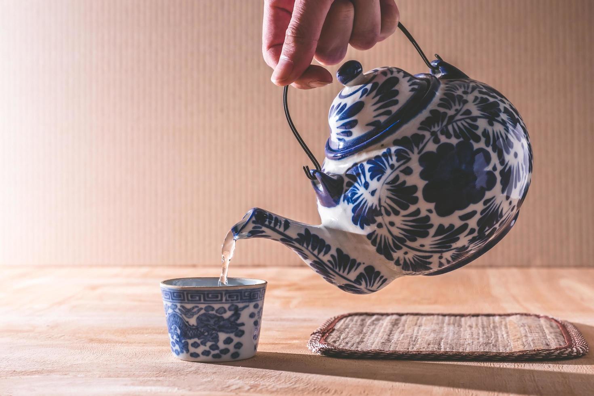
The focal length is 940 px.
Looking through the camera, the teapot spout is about 48.6 centimeters away.
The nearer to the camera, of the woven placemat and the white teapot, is the white teapot.
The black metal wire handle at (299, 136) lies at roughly 51.9 centimeters from the camera.
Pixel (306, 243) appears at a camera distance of 48.6 centimeters.
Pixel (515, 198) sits 47.8 centimeters from the camera.
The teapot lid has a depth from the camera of 48.0 centimeters.
